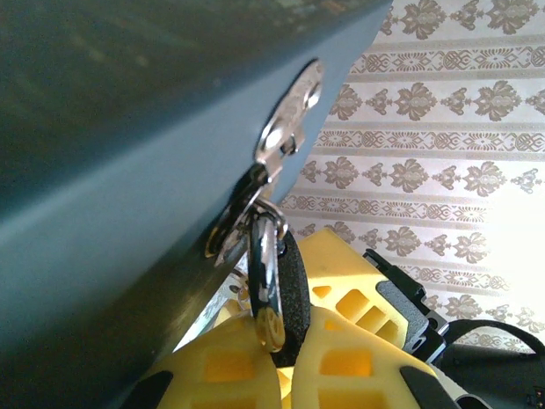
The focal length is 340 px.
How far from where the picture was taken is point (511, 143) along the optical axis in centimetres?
60.2

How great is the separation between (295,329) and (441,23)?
0.675 m

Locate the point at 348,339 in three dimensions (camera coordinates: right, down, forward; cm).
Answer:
(1.7, 2.9, 7.4)

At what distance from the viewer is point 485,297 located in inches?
27.37

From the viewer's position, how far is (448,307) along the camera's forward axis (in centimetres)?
72.6

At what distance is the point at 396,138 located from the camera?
0.659 meters

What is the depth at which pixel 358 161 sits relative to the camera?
693 millimetres

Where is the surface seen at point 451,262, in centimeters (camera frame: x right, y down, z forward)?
(37.0, 12.0, 69.6)

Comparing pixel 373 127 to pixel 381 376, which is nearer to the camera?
pixel 381 376

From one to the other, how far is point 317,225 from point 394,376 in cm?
70.7

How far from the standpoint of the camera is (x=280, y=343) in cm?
6.7

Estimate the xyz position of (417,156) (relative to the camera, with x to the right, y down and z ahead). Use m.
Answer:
(0.283, -0.094, 0.657)

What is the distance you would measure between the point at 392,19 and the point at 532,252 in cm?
51.2

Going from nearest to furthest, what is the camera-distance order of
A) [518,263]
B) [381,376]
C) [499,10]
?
[381,376] → [499,10] → [518,263]

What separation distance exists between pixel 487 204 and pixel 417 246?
154 mm

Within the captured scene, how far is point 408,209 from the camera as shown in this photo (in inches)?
27.23

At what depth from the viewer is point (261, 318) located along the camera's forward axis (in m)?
0.067

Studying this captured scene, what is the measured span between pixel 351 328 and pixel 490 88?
0.669m

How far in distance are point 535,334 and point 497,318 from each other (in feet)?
0.249

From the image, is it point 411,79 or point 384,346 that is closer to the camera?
point 384,346

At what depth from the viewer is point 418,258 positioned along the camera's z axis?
28.14 inches

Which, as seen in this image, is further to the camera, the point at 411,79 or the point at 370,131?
the point at 370,131

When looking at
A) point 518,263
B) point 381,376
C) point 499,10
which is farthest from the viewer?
point 518,263
